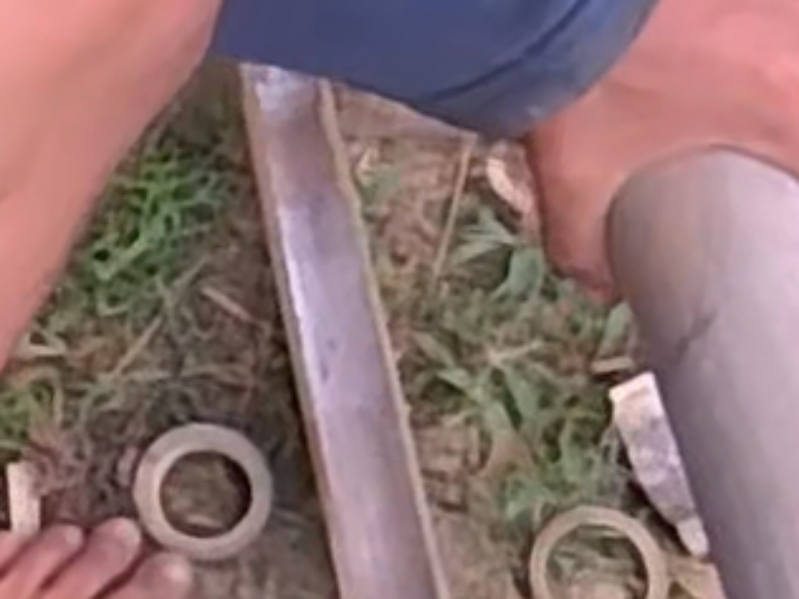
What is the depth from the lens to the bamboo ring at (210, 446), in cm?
69.9
